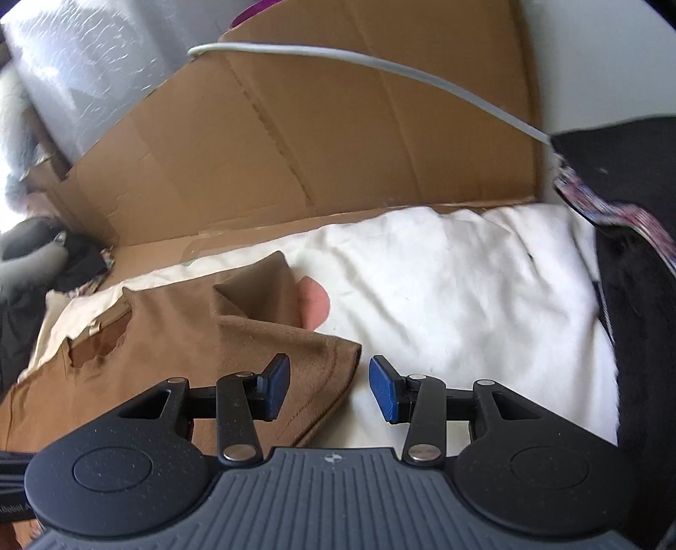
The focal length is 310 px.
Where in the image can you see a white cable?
(380, 64)

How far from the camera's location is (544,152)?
0.629 feet

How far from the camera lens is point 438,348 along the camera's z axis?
0.17 metres

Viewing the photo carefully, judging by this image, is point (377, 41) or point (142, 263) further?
point (142, 263)

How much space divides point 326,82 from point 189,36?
0.27m

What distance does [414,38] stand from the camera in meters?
0.16

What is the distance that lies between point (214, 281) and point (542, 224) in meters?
0.29

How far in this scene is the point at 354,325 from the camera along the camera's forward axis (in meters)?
0.20

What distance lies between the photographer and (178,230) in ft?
1.53

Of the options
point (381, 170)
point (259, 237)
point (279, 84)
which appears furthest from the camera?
point (259, 237)

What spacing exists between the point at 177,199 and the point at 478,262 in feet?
1.33

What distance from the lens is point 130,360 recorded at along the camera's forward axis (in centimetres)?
26.3

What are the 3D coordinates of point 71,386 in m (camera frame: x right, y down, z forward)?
(-0.328, 0.121, 0.276)

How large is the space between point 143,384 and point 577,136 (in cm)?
36.8

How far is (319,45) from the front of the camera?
0.18 metres

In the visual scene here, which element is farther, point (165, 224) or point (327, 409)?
point (165, 224)

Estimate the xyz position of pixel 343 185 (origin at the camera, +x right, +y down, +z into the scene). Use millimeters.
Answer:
(9, -101, 300)

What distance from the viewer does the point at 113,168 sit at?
40.4 cm
